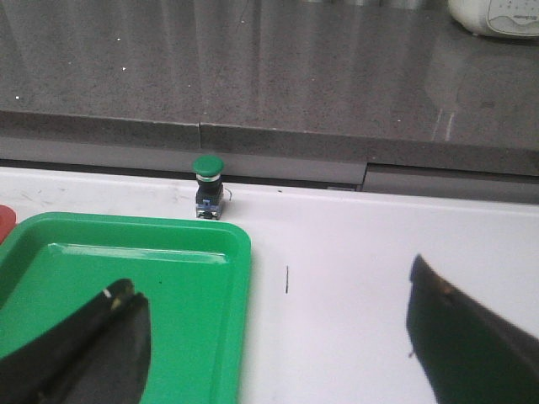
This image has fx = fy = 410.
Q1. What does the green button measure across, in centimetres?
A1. Probably around 4 centimetres.

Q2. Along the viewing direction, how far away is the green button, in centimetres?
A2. Looks like 49 centimetres.

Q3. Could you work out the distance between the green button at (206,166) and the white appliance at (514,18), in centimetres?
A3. It's about 70 centimetres.

